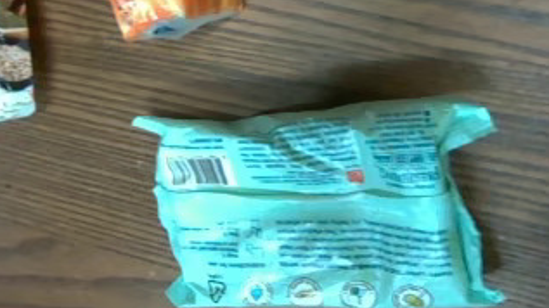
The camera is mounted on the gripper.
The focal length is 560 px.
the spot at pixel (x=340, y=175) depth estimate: 18.7cm.
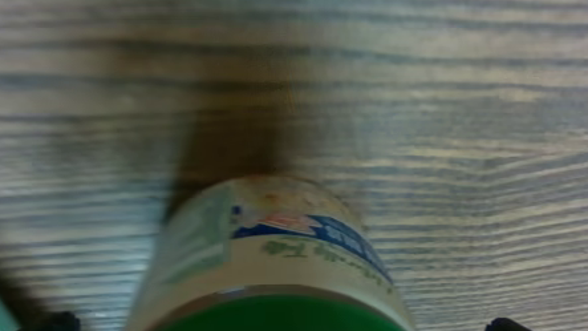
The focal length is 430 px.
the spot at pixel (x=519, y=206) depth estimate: 14.0cm.
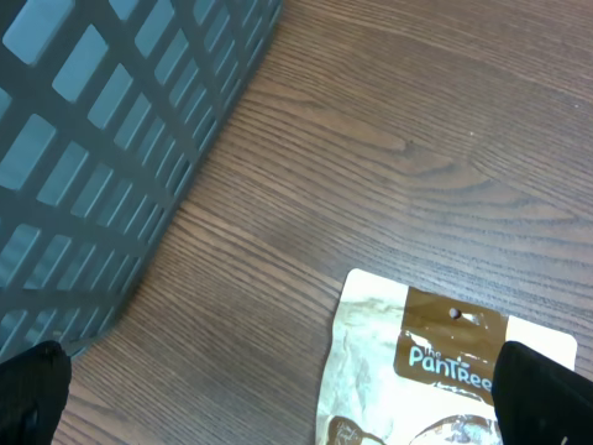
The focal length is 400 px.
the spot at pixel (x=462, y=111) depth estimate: 32.2cm.
